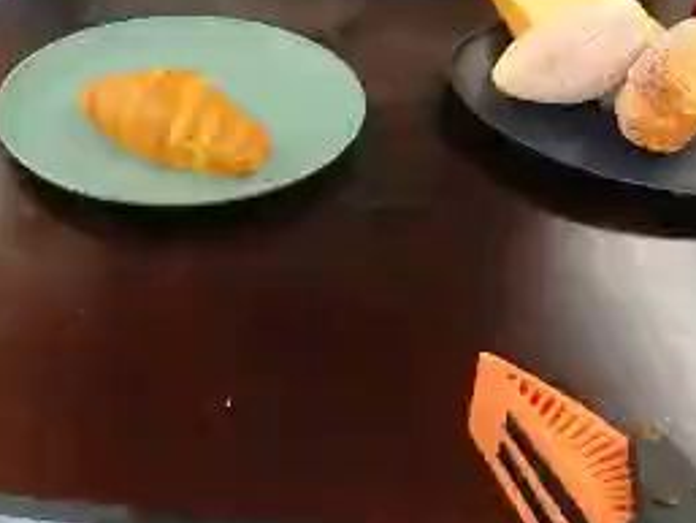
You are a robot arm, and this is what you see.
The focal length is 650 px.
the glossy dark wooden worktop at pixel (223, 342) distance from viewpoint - 12.1 inches
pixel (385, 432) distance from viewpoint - 11.3 inches
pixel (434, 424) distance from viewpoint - 11.6 inches
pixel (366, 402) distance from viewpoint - 11.7 inches
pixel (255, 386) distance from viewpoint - 11.5 inches
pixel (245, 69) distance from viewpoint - 19.5 inches
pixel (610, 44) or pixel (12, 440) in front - Pixel (12, 440)
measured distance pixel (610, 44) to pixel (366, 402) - 13.1 inches
